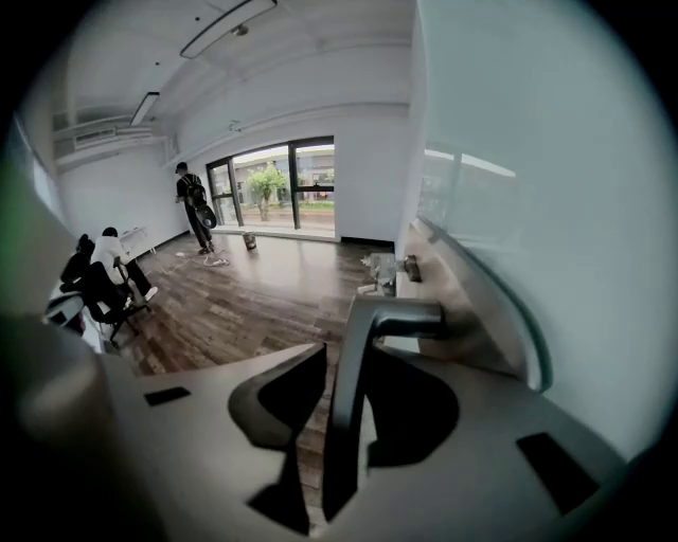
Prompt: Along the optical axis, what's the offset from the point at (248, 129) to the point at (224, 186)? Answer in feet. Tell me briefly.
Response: The difference in camera distance, the point at (224, 186) minus the point at (248, 129), is 4.4 ft.

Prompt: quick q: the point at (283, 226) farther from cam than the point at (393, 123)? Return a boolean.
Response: True

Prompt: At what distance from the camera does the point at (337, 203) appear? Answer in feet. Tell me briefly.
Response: From the viewpoint of this photo, the point at (337, 203) is 8.4 ft away.

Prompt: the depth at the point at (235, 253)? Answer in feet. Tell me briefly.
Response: Measured from the camera, the point at (235, 253) is 8.2 ft away.

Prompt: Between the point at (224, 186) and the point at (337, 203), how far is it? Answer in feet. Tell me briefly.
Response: The point at (337, 203) and the point at (224, 186) sit about 10.2 ft from each other.

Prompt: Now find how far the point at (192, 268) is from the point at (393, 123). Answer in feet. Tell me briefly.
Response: Going straight from the point at (393, 123) to the point at (192, 268) covers 12.3 ft.

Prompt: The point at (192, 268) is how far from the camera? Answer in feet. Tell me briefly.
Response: From where the picture was taken, the point at (192, 268) is about 6.8 ft away.

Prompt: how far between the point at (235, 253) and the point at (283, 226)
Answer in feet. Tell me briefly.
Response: The estimated distance from the point at (283, 226) to the point at (235, 253) is 4.1 ft.

